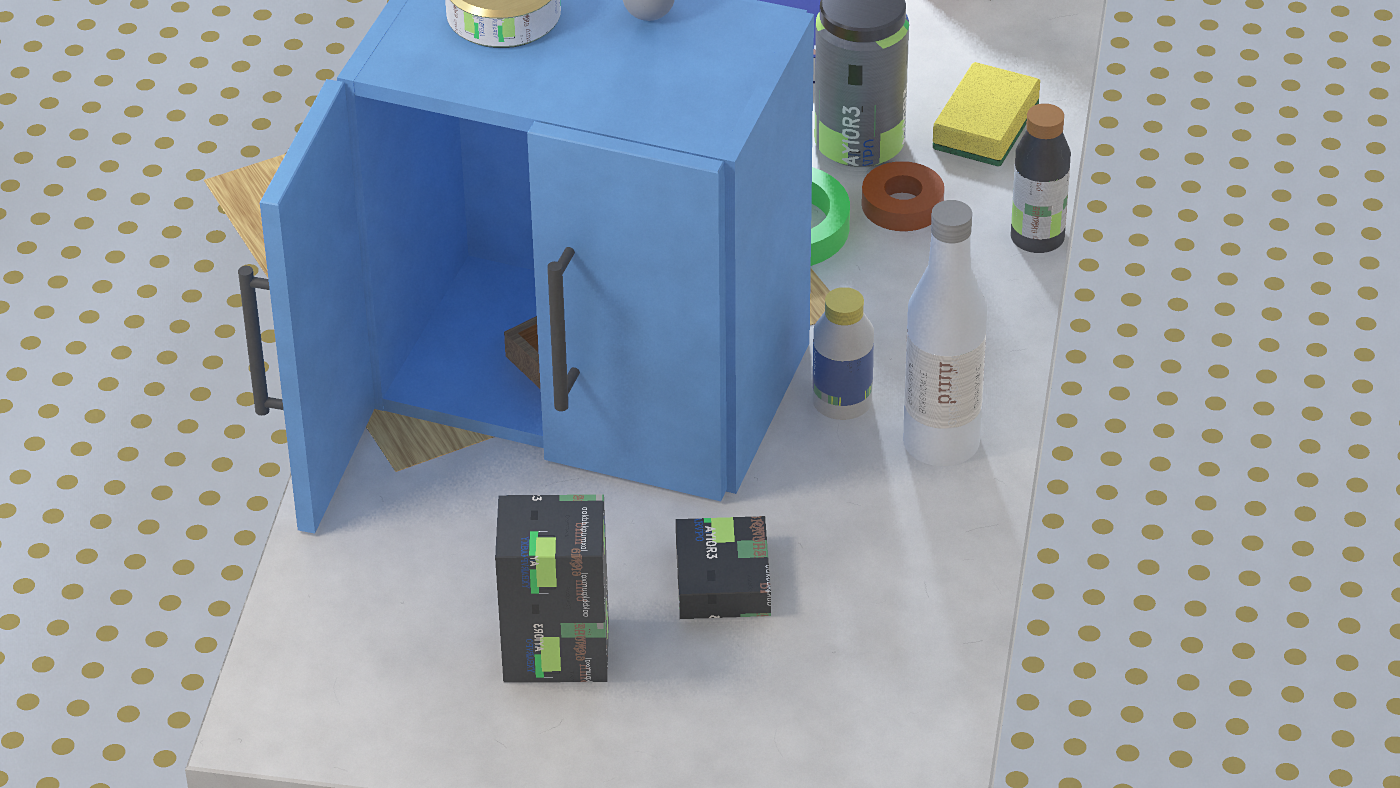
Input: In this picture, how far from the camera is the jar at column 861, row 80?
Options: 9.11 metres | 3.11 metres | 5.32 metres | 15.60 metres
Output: 3.11 metres
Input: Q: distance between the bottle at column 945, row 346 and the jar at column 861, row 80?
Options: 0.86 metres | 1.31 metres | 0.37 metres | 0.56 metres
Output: 0.37 metres
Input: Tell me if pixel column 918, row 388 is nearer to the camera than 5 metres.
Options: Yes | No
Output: Yes
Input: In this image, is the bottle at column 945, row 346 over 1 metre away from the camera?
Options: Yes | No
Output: Yes
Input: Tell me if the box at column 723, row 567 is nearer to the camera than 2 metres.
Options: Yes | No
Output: No
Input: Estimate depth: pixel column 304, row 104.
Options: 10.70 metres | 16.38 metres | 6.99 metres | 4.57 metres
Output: 4.57 metres
